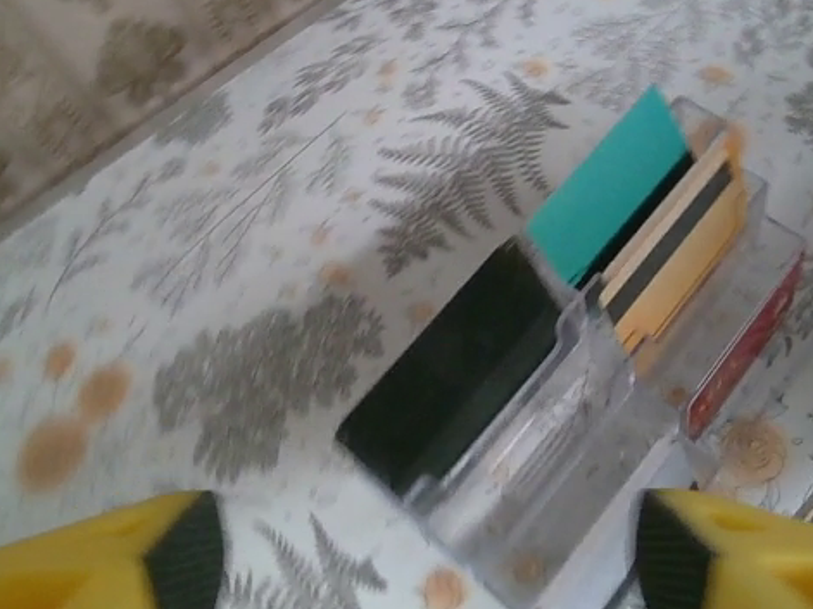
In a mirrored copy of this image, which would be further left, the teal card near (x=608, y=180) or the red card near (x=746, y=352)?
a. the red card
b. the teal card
a

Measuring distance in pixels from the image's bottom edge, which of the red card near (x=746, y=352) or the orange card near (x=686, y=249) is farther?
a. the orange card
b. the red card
a

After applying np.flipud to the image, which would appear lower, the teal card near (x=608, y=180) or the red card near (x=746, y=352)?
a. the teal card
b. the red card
a

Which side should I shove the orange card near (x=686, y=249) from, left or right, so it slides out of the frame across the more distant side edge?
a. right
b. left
a

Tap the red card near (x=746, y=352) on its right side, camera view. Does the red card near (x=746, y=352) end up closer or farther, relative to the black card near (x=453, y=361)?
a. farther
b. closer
b

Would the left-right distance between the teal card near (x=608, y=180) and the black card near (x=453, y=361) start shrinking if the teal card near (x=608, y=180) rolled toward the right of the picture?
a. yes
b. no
b

